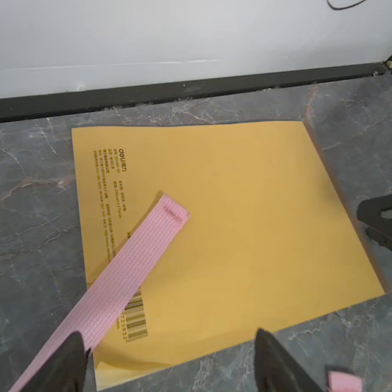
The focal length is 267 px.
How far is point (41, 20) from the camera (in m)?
0.209
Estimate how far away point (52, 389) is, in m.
0.068
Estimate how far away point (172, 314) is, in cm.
18.3
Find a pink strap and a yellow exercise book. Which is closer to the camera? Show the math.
Pink strap: at (135, 256), depth ≈ 19.2 cm
Yellow exercise book: at (226, 228), depth ≈ 22.2 cm
Compare the depths: 19.2 < 22.2
Closer to the camera: pink strap
